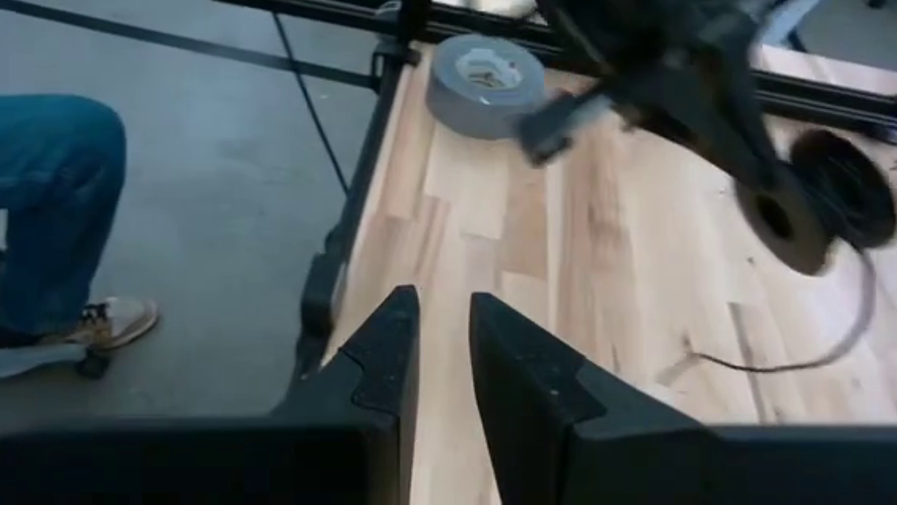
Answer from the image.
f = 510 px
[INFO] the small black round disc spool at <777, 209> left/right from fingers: 18.6 centimetres to the right
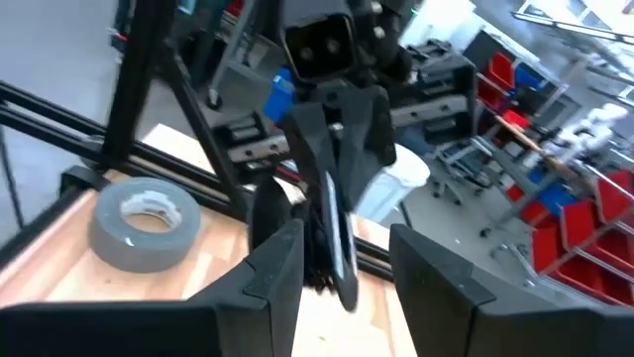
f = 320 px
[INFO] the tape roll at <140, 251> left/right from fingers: 23.0 centimetres to the left
